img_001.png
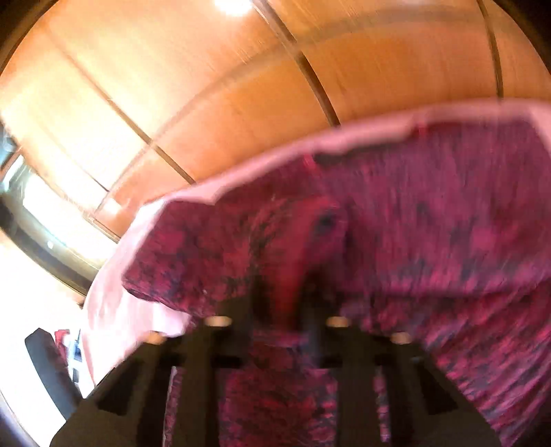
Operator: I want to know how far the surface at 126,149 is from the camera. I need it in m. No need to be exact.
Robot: 0.44
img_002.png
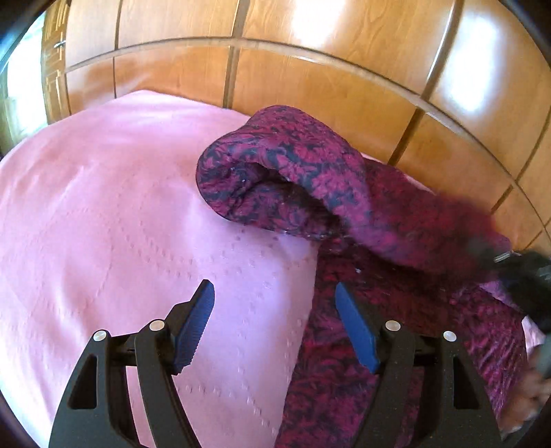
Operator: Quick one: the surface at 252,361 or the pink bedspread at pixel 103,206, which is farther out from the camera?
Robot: pink bedspread at pixel 103,206
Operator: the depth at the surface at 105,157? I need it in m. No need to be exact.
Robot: 0.21
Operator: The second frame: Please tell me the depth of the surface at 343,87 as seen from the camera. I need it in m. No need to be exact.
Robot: 0.33
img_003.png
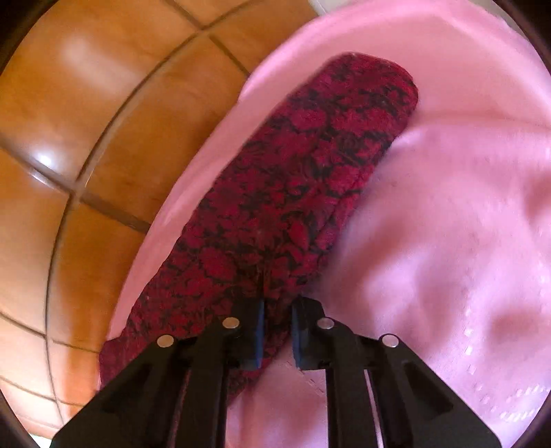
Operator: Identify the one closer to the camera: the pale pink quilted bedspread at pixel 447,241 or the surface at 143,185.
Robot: pale pink quilted bedspread at pixel 447,241
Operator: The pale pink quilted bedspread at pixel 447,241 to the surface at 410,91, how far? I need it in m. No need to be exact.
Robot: 0.12
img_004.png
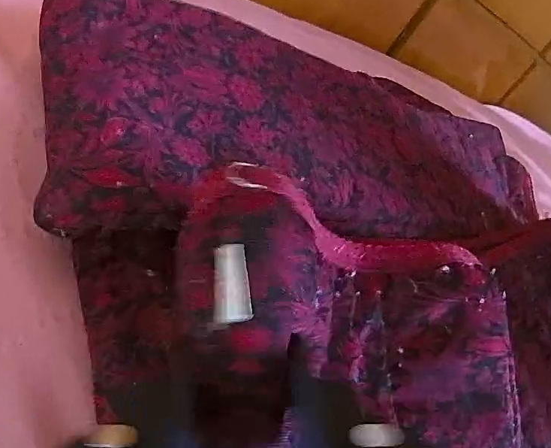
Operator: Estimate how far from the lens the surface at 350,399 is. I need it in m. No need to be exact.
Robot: 0.09
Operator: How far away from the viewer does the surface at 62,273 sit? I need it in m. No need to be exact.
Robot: 0.19
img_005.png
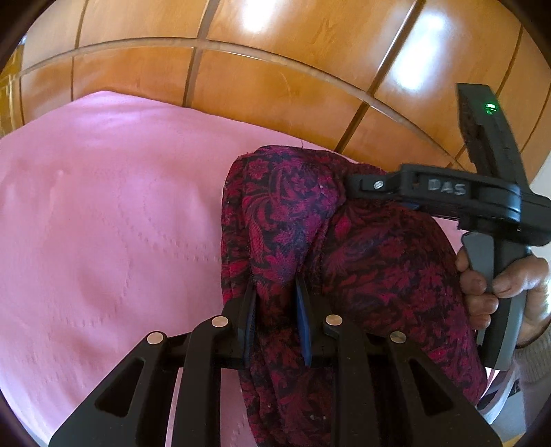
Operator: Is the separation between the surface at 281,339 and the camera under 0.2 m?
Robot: Yes.
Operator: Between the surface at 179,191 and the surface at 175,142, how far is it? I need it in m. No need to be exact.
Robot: 0.12
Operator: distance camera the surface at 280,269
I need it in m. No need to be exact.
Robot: 0.12
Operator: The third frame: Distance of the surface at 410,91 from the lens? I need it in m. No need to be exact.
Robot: 0.11
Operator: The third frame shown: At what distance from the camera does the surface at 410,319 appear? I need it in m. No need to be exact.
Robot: 0.08
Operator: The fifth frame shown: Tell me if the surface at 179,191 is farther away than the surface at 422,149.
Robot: No.
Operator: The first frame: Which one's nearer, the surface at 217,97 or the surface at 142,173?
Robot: surface at 217,97
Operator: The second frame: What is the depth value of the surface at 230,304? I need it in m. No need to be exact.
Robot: 0.14
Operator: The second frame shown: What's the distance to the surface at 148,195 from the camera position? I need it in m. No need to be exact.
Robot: 0.18
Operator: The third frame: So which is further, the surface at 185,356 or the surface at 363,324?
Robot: surface at 363,324
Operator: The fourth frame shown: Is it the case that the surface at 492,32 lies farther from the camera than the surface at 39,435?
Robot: Yes.
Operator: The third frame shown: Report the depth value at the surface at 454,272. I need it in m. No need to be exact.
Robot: 0.08
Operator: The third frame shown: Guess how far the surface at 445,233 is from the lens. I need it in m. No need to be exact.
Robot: 0.09
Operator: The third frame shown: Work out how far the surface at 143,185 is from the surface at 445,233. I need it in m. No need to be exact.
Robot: 0.41
